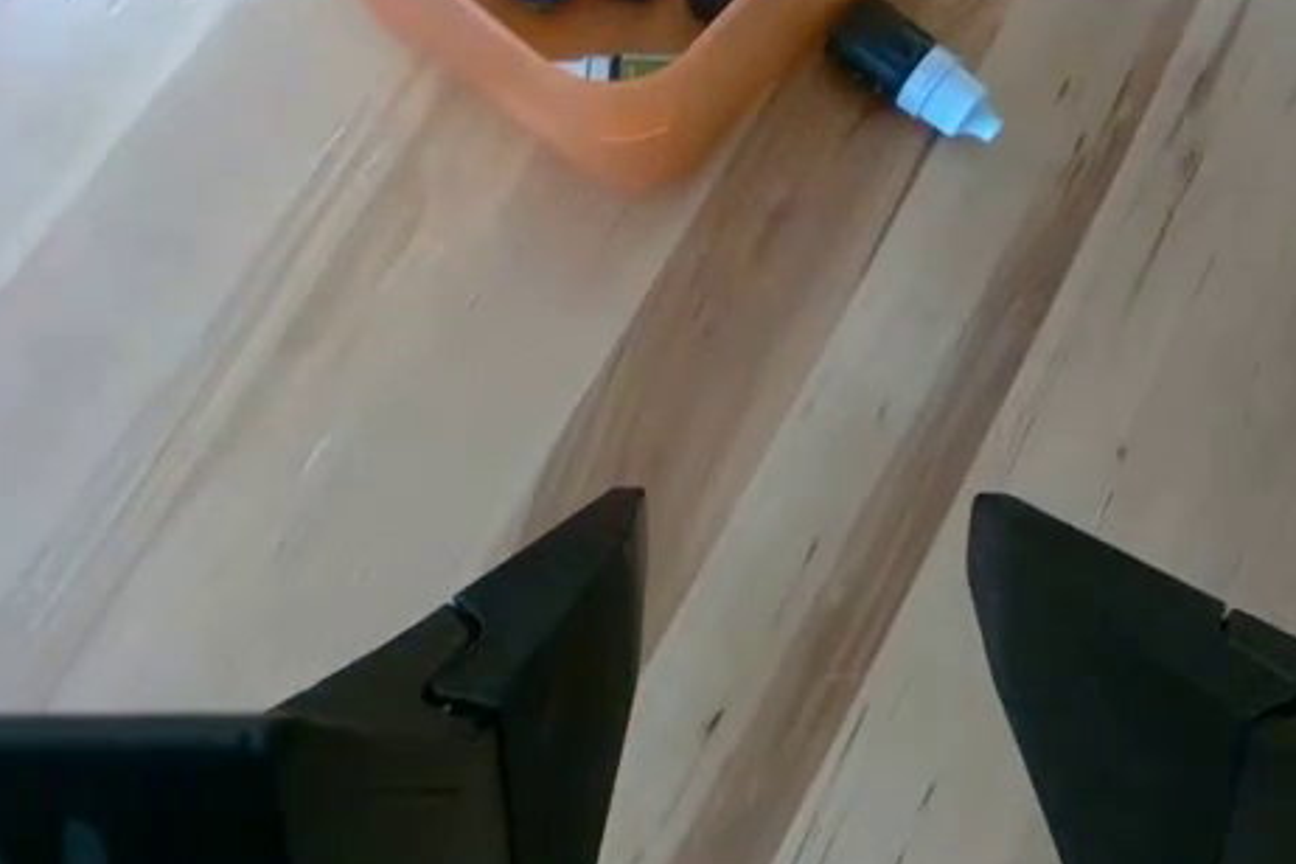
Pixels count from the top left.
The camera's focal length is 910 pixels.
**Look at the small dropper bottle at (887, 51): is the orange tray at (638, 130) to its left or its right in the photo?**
left

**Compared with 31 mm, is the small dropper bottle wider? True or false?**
false

